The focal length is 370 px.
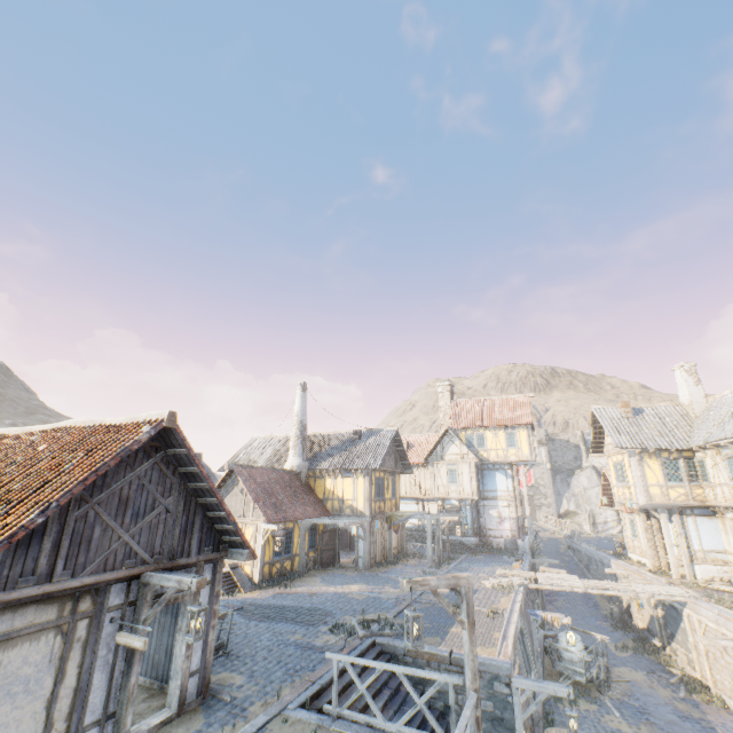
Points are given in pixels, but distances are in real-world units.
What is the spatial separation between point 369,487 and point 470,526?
11.8 meters

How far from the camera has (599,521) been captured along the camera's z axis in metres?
54.7

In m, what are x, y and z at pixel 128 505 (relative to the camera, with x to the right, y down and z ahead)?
(-4.62, 2.70, 7.12)

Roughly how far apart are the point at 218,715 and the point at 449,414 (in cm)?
3006

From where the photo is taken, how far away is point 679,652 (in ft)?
57.8

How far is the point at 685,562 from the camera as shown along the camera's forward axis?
64.5 feet

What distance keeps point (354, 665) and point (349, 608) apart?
4.67 m

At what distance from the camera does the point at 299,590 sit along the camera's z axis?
17.5m

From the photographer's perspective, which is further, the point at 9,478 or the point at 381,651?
the point at 381,651

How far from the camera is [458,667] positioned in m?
10.8

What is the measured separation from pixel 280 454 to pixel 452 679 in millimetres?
22839

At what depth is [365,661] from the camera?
773 cm

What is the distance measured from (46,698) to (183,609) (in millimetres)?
2686

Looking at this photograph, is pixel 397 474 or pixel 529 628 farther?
pixel 397 474

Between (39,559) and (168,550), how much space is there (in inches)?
93.1

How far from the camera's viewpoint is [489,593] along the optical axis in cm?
1727

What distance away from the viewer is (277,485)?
71.6 feet

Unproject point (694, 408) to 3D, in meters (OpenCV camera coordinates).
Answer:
(19.86, 2.53, 22.19)

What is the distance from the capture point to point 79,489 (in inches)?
230

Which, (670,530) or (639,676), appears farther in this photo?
(670,530)

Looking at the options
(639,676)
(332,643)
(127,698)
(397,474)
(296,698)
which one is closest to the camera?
(127,698)

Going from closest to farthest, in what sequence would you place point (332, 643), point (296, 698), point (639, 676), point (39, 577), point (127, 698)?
point (39, 577) → point (127, 698) → point (296, 698) → point (332, 643) → point (639, 676)

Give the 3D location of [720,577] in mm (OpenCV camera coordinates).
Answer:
(18361, 10946, 18984)
